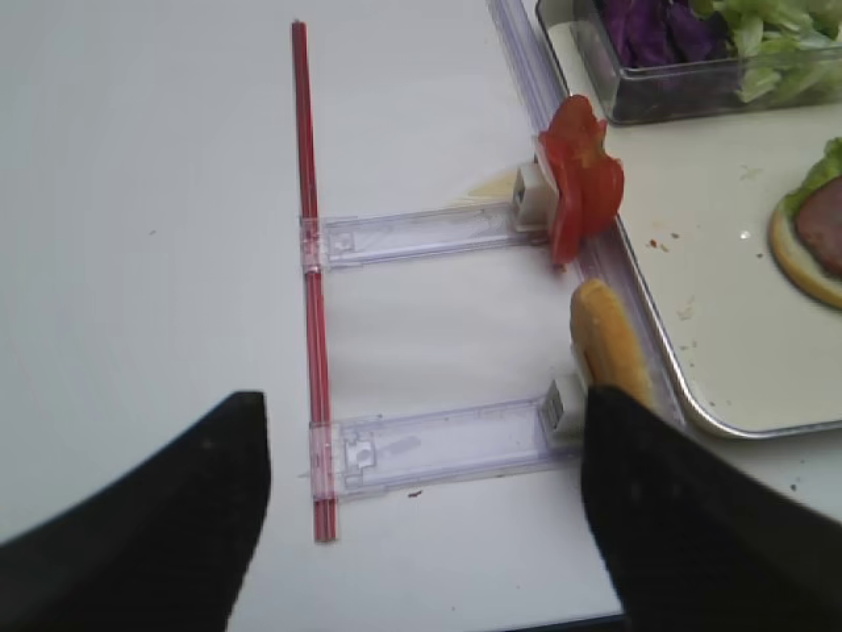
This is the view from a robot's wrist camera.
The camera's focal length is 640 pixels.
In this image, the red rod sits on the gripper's left.
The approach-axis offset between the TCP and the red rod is 206 mm.
